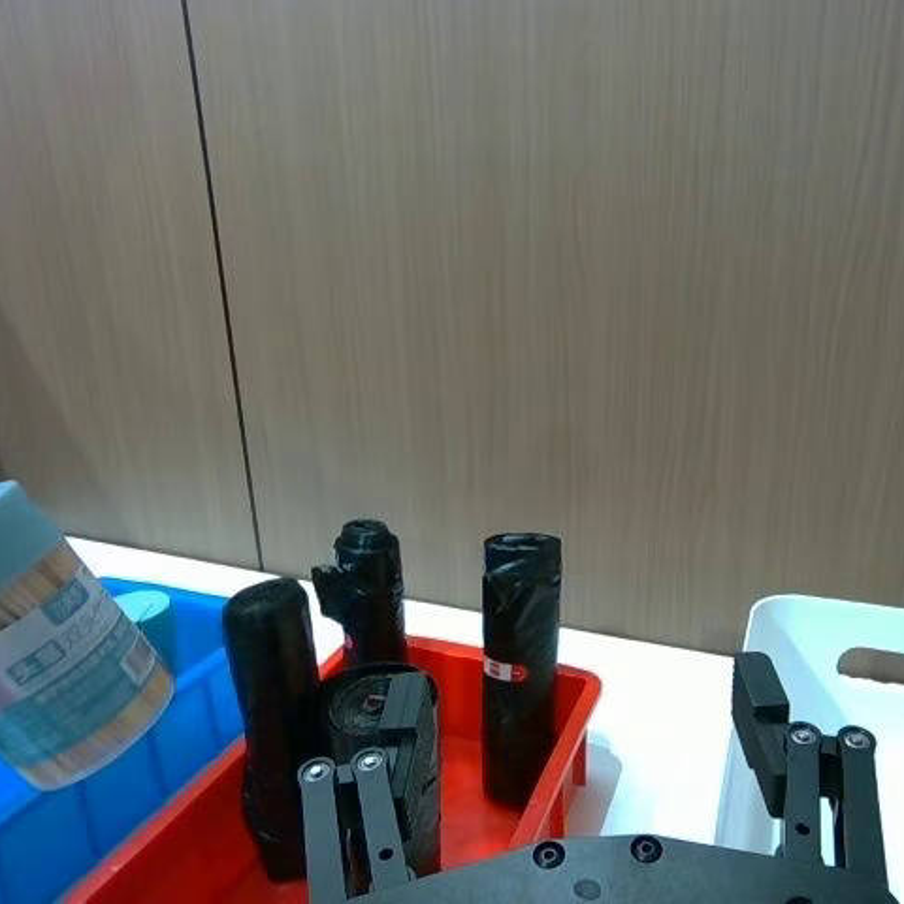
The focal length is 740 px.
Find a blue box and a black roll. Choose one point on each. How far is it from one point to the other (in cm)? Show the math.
Blue box: pixel (34, 842), depth: about 36.9 cm
Black roll: pixel (520, 584), depth: about 41.6 cm
Difference across the image: about 27.0 cm
Depth difference = 41.6 - 36.9 = 4.7 cm
Distance = sqrt(difference across the image^2 + depth difference^2) = sqrt(27.0^2 + 4.7^2) = 27.4 cm
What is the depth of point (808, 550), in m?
0.57
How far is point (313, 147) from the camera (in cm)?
59.6
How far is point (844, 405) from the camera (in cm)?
52.8
